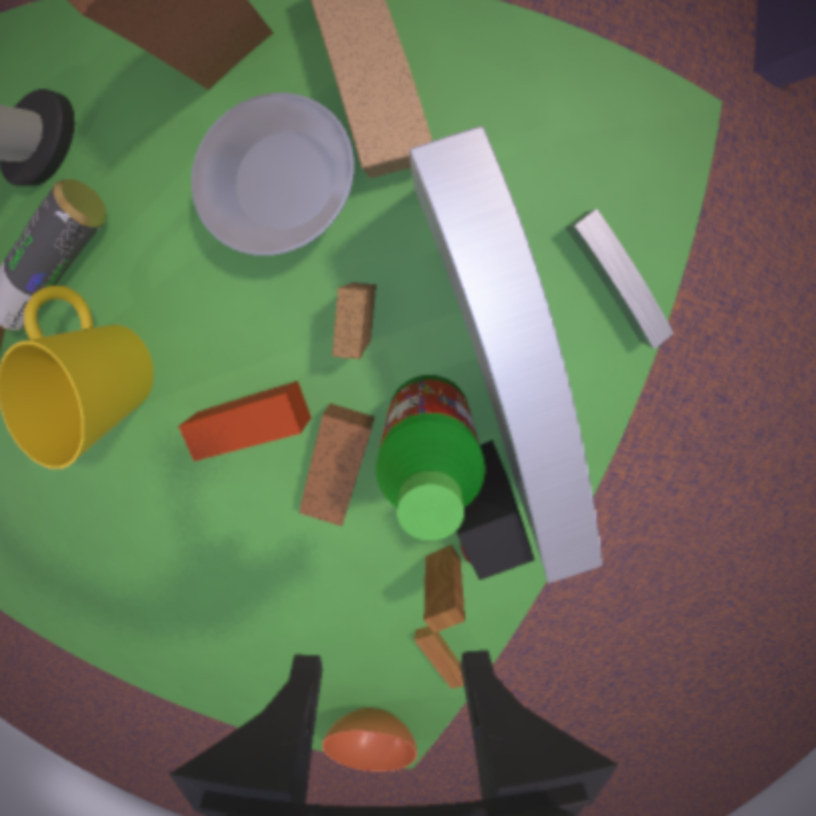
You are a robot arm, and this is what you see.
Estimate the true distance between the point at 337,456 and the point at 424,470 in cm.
Approx. 11cm.

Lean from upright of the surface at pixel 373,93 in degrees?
Approx. 90°.

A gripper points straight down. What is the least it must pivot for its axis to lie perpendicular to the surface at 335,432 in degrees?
Approx. 1°.

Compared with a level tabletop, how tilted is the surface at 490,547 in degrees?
Approx. 0°.

